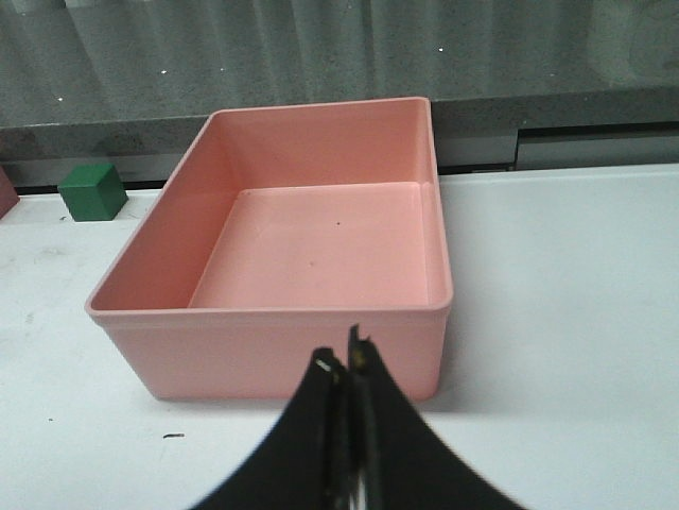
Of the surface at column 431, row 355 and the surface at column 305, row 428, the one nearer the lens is the surface at column 305, row 428.
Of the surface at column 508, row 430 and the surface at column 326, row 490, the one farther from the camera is the surface at column 508, row 430.
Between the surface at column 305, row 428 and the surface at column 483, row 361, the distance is 348 mm.
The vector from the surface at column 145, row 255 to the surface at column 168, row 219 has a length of 49 mm.
